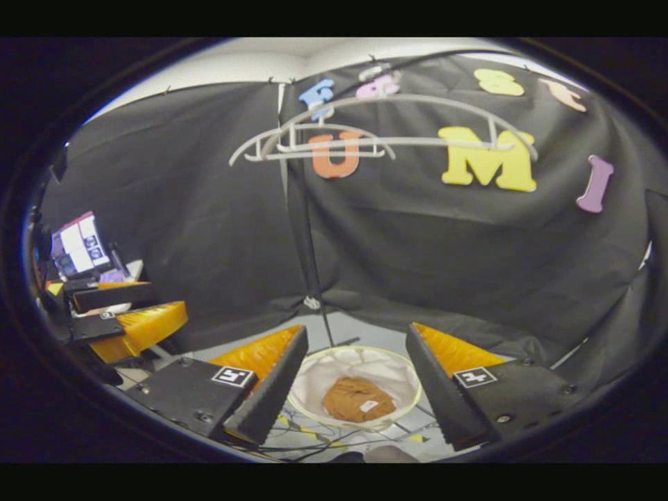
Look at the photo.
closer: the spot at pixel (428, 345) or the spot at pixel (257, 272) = The spot at pixel (428, 345).
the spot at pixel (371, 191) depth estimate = 838 millimeters.
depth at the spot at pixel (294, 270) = 1124 millimeters.
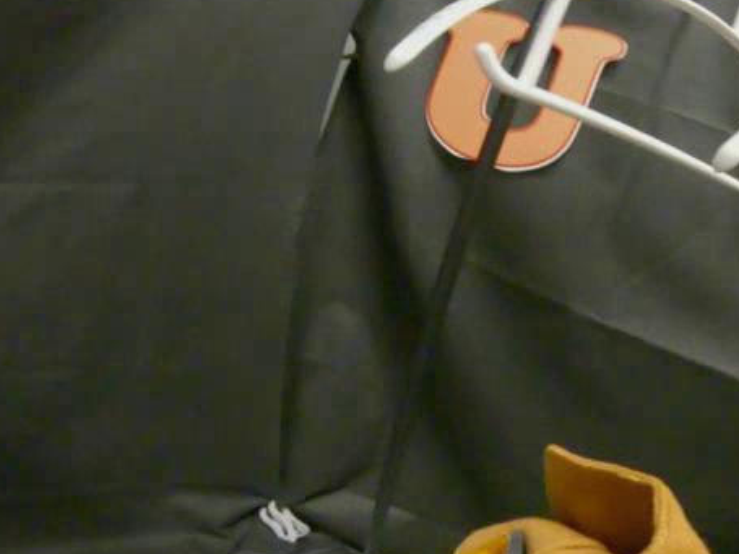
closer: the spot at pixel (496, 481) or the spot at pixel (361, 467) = The spot at pixel (496, 481).
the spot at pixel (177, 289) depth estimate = 829 millimeters.
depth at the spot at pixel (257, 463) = 1044 millimeters.
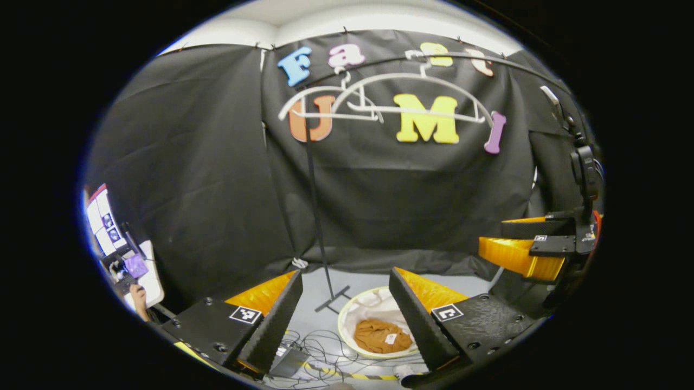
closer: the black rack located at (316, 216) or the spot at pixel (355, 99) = The black rack located at (316, 216).
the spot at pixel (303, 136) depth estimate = 909 millimeters.
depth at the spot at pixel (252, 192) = 896 millimeters.
